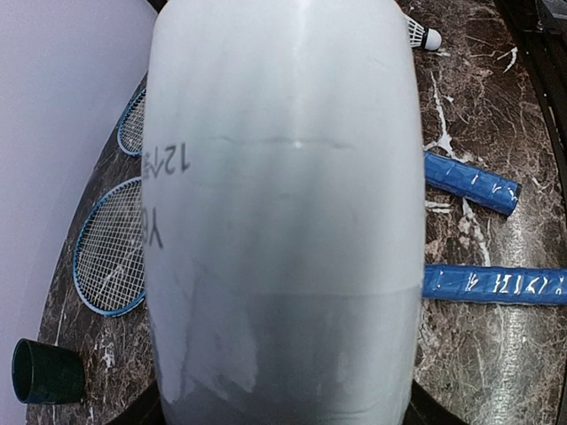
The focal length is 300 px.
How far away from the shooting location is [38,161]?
43.8cm

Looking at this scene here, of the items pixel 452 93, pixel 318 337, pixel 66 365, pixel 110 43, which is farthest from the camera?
pixel 110 43

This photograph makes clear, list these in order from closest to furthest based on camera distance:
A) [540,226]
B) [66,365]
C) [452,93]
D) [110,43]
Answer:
[540,226] < [452,93] < [66,365] < [110,43]

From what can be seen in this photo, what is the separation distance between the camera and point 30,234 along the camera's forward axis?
42.8 cm

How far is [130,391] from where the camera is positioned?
0.907ft

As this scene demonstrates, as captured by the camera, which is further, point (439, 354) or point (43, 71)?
point (43, 71)

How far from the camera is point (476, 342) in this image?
0.587 ft

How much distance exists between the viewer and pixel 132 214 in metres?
0.395

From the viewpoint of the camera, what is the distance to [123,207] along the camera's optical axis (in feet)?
1.344

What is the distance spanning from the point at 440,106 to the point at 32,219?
65.8cm

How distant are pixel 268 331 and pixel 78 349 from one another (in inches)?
17.72

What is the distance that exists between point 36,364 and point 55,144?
1.352 feet

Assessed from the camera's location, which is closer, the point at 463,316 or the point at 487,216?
the point at 463,316

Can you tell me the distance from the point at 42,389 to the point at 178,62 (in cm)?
41.6

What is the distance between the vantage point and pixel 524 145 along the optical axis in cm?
21.6

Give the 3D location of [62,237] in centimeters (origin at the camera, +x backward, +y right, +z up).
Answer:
(-48.8, -43.3, -4.9)

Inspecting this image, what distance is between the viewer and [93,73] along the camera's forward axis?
523 millimetres

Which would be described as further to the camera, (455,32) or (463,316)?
(455,32)

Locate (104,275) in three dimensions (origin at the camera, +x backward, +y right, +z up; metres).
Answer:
(-0.369, -0.250, -0.088)

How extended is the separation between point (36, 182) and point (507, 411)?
717 mm

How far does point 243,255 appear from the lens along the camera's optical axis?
46mm

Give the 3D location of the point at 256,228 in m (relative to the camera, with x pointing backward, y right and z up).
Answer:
(-0.046, -0.004, -0.002)

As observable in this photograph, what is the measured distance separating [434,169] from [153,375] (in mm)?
341
